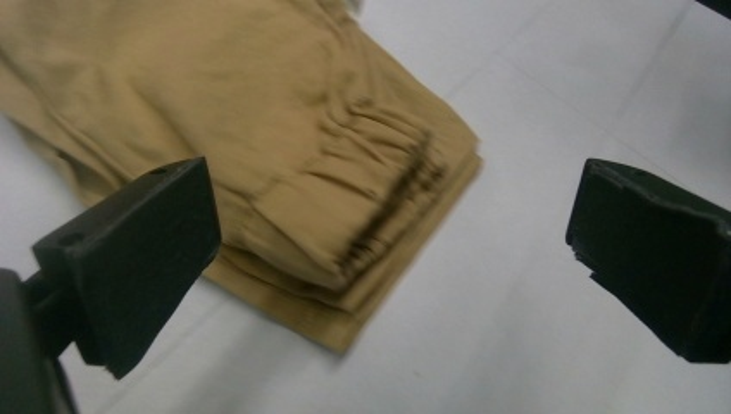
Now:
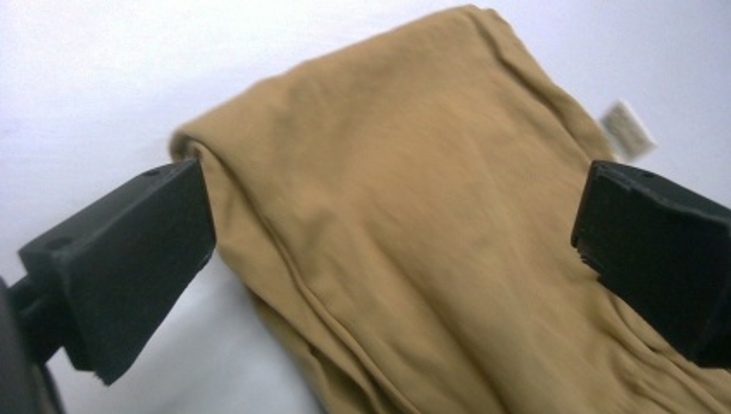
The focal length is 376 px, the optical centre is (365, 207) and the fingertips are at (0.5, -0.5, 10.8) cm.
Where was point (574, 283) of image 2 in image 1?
[311, 107]
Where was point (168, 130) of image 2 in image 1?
out of view
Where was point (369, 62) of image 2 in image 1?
out of view
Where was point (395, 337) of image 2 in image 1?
[132, 139]
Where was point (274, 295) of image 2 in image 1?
[22, 115]
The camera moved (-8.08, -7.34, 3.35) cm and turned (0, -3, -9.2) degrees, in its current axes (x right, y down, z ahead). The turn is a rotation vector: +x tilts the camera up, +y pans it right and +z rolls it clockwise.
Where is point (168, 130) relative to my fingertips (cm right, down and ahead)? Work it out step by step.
Match in image 1: out of view, so can't triangulate
Estimated depth: about 15.8 cm
Right of the camera = (x - centre x) * depth / focal length = (168 - 365) * 15.8 / 376 = -8.3 cm
Down from the camera = (y - centre y) * depth / focal length = (130 - 207) * 15.8 / 376 = -3.2 cm
Offset = (right, down, depth) - fingertips = (-8.3, -3.2, 15.8) - (0.5, -0.5, 10.8) = (-8.8, -2.7, 5.0) cm
If I closed now, would that point be between the fingertips? no
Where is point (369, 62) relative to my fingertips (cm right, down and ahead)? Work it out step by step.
Match in image 1: out of view, so can't triangulate
Estimated depth: about 17.0 cm
Right of the camera = (x - centre x) * depth / focal length = (369 - 365) * 17.0 / 376 = 0.2 cm
Down from the camera = (y - centre y) * depth / focal length = (62 - 207) * 17.0 / 376 = -6.6 cm
Offset = (right, down, depth) - fingertips = (0.2, -6.6, 17.0) - (0.5, -0.5, 10.8) = (-0.3, -6.1, 6.2) cm
If I closed now, would that point be between the fingertips? no
